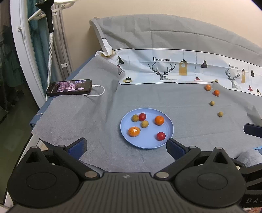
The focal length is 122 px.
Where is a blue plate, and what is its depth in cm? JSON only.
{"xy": [147, 144], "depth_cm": 40.6}
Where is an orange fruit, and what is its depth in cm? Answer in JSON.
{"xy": [159, 120], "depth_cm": 46.2}
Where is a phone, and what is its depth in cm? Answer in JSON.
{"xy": [69, 87], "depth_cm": 38.2}
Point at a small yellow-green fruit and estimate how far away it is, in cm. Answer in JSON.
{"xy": [145, 124], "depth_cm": 45.6}
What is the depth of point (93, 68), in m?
0.510
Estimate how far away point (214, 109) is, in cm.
52.7
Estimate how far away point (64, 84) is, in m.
0.396
